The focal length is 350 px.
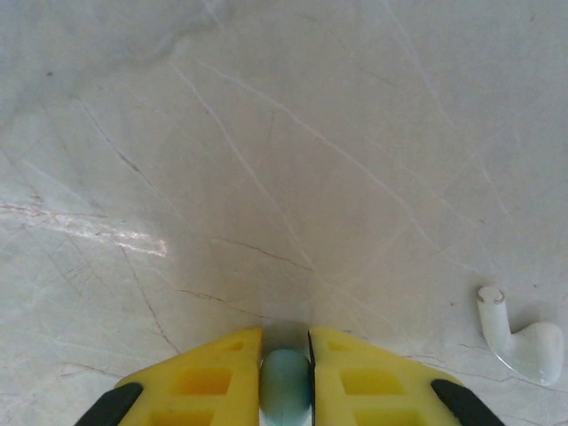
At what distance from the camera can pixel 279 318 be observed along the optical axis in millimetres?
91

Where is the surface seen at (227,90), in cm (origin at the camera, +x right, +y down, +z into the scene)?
(-1.0, -2.3, 6.6)

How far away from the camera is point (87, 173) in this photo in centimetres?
7.0

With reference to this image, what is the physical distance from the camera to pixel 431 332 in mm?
97

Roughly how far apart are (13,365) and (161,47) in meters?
0.09

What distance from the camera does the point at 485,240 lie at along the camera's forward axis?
85 millimetres

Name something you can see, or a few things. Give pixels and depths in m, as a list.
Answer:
- pale blue earbud [285, 397]: 0.080 m
- white earbud [523, 342]: 0.095 m

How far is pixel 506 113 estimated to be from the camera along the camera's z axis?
0.07m

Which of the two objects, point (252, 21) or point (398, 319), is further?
point (398, 319)

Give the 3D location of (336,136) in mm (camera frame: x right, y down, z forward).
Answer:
(12, -16, 71)

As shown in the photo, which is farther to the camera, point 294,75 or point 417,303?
point 417,303

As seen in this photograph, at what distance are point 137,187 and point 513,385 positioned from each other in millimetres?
126

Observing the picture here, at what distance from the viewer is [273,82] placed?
6.6cm

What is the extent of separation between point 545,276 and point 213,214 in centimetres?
8.8

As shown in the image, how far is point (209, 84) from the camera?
0.07 m

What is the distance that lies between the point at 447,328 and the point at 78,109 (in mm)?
104

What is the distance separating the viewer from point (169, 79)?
64 mm
